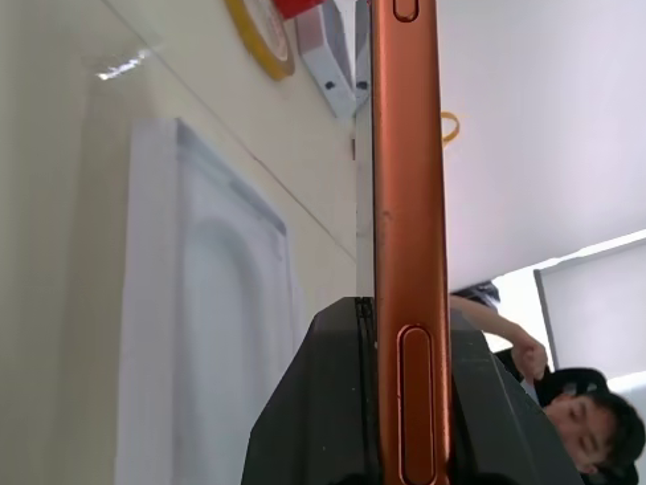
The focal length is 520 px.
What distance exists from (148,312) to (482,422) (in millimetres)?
138

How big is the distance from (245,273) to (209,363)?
6.2 cm

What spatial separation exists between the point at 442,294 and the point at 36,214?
0.416ft

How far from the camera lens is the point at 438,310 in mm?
64

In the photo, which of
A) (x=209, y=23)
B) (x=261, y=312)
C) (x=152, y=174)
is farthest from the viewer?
(x=209, y=23)

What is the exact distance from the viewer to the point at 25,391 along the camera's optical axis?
0.124 metres

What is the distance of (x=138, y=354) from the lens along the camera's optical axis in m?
0.163

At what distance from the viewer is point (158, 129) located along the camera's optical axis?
0.726 ft

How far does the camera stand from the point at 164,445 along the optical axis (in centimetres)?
15.9

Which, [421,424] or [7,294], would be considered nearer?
[421,424]

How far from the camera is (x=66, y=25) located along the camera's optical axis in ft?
0.624

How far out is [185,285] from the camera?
200mm

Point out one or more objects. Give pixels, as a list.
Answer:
- person (588, 432)

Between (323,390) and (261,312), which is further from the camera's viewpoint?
(261,312)

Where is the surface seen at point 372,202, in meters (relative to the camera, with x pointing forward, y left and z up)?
(0.069, -0.007, 0.005)

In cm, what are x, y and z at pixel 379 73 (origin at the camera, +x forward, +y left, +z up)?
(7.2, -0.8, 2.3)

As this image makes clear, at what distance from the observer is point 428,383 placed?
0.201 feet

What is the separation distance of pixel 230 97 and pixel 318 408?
11.00 inches
